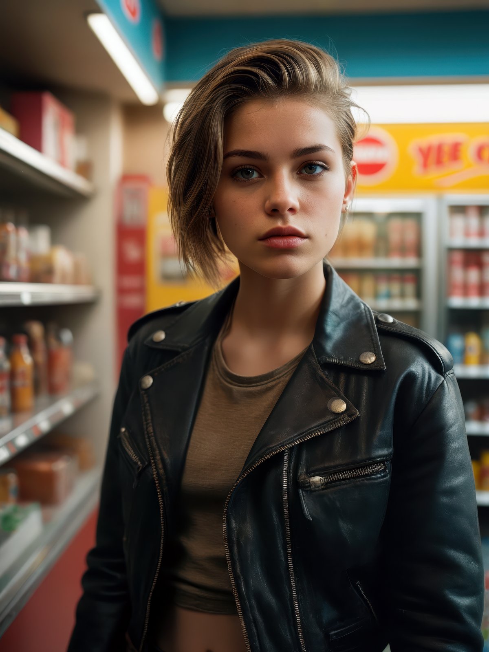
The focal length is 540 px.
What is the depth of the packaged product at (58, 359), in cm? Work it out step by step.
Endpoints: (56, 324), (56, 394)
Physical size ≈ 38.0 cm
Size in the image = 394 - 324 = 70 px
Depth = focal length × physical size / size in the image = 540 × 38.0 / 70 = 293.1 cm
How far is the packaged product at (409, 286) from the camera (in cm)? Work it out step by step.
Endpoints: (409, 272), (409, 299)
Physical size ≈ 18.8 cm
Size in the image = 299 - 272 = 27 px
Depth = focal length × physical size / size in the image = 540 × 18.8 / 27 = 376.0 cm
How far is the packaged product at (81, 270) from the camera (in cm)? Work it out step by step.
Endpoints: (82, 253), (82, 285)
Physical size ≈ 19.0 cm
Size in the image = 285 - 253 = 32 px
Depth = focal length × physical size / size in the image = 540 × 19.0 / 32 = 320.6 cm
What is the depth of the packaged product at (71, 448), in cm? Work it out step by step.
Endpoints: (49, 434), (92, 466)
Physical size ≈ 32.7 cm
Size in the image = √((92 - 49)² + (466 - 434)²) = 54 px
Depth = focal length × physical size / size in the image = 540 × 32.7 / 54 = 327.0 cm
